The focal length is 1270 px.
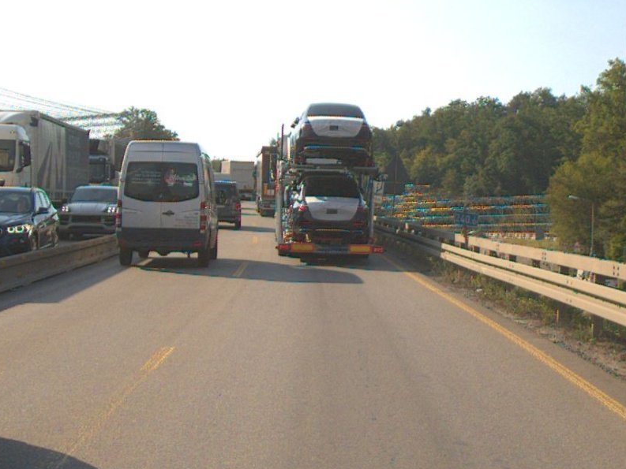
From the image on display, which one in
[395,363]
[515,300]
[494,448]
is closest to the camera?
[494,448]

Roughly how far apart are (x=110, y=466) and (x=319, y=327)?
7822 millimetres

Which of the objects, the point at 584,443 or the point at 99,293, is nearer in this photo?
the point at 584,443

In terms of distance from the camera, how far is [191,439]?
26.8 ft

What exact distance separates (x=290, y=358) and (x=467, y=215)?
13.3 m

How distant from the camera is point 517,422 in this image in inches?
345

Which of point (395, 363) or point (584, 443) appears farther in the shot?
point (395, 363)

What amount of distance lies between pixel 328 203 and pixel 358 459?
22555 millimetres

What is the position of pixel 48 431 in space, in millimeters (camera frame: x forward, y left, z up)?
(8332, 1701, -1212)

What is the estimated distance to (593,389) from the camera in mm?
10217

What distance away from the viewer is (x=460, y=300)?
64.0ft

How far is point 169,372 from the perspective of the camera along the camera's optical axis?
1115 centimetres

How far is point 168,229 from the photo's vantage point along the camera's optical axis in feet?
87.8

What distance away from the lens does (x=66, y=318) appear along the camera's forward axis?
1598 centimetres

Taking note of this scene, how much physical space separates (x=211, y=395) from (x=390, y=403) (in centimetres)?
142

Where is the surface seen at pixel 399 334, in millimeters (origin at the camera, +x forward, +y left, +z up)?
(14356, -978, -1073)

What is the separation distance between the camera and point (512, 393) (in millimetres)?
10049

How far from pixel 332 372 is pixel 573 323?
5.50 metres

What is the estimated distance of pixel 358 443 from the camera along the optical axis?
7946 millimetres

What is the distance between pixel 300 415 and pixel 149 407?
112 centimetres

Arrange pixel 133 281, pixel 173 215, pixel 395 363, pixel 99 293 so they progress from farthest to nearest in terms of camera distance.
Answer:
pixel 173 215
pixel 133 281
pixel 99 293
pixel 395 363

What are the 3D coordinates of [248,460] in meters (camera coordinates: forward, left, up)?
(7.45, 0.37, -1.25)

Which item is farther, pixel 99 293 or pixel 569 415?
pixel 99 293
